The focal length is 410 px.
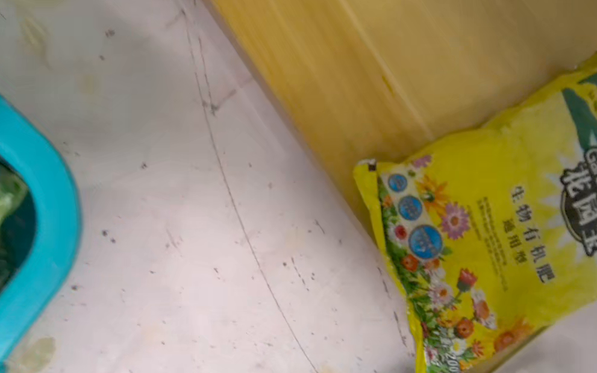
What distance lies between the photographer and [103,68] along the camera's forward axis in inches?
8.80

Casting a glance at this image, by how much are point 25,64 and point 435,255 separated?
9.33 inches

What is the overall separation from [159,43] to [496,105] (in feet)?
0.607

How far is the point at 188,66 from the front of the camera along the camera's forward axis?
238 millimetres

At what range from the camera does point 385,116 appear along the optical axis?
0.229 metres

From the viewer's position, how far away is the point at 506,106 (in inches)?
9.73

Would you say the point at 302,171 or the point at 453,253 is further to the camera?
the point at 302,171

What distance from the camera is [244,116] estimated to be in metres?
0.245

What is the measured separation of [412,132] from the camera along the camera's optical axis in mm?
232

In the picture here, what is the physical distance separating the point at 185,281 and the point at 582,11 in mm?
250

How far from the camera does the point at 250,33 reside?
8.38 inches

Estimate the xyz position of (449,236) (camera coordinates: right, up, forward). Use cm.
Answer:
(6.6, -2.3, 20.7)

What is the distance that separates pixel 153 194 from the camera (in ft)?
0.740

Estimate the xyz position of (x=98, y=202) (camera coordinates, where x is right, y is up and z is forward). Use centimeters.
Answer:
(-11.6, -0.8, 21.6)

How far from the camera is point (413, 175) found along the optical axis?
0.683 feet

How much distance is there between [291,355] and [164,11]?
20.4cm

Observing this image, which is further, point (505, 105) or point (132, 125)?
point (505, 105)

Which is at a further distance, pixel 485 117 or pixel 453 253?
pixel 485 117

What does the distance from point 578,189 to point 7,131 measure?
24.7cm

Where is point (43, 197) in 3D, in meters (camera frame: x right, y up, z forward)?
(-0.083, -0.003, 0.118)

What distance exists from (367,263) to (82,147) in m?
0.181
